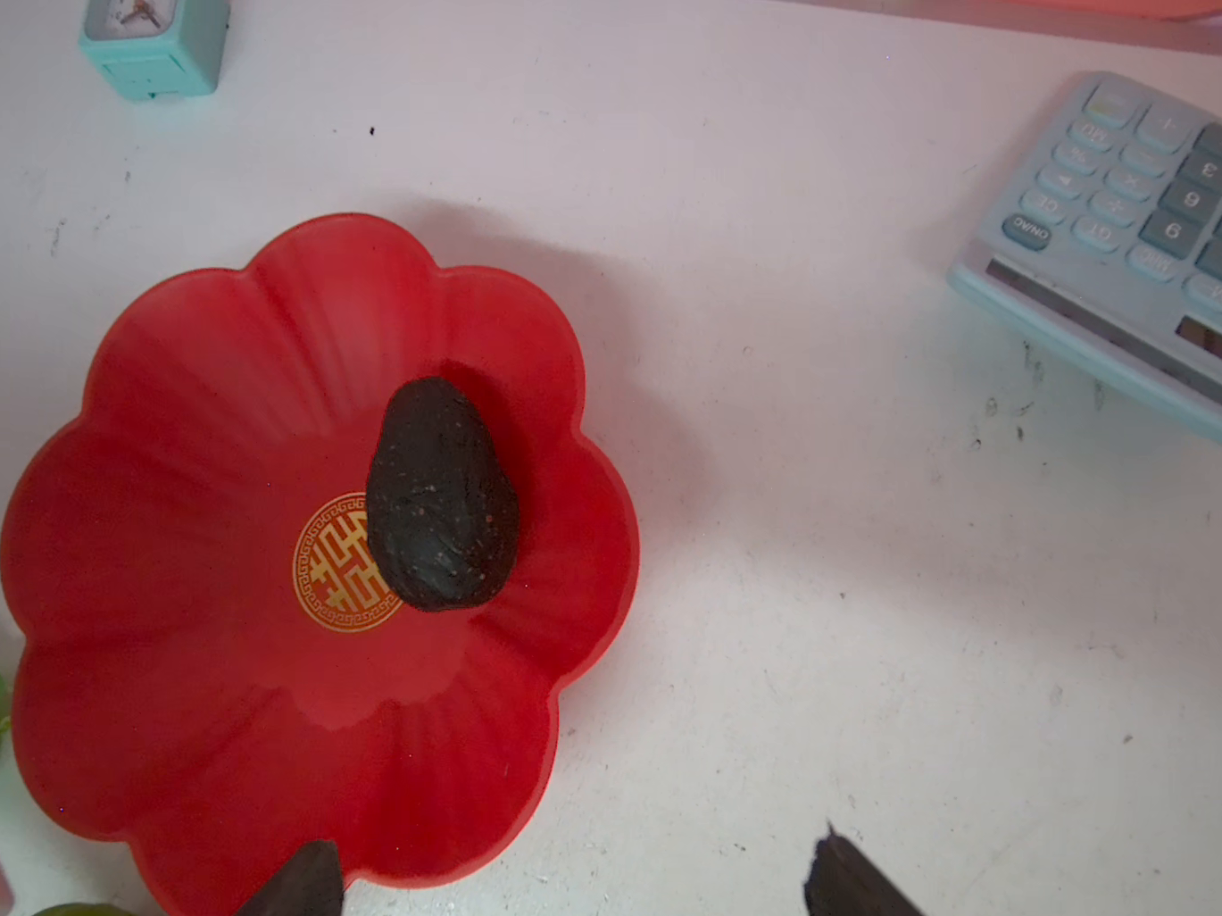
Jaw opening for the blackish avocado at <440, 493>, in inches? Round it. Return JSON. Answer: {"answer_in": 2}
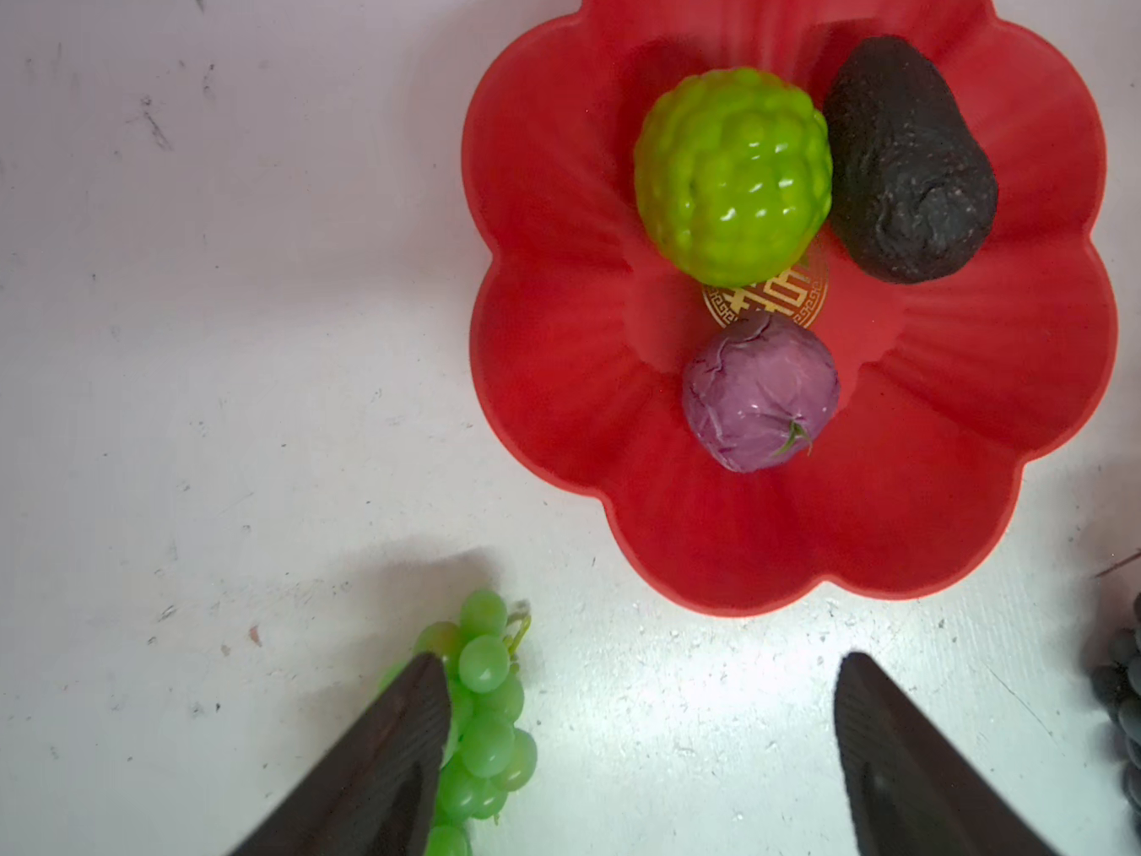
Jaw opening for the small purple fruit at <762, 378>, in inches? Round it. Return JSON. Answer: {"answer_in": 2}
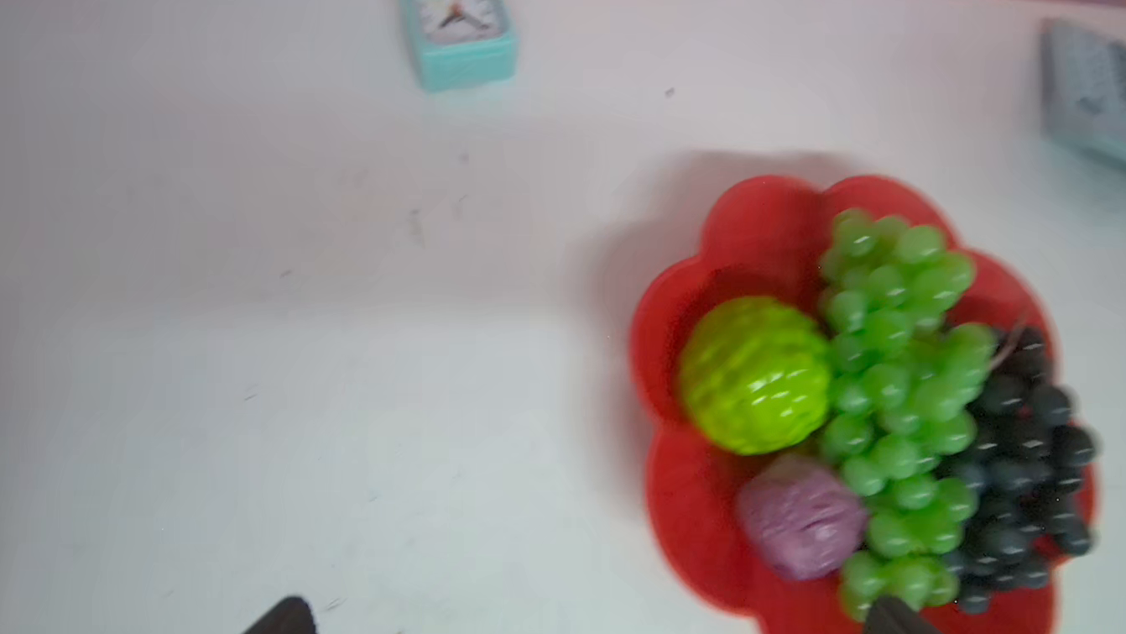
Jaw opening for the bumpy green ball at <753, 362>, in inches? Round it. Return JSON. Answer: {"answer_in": 3}
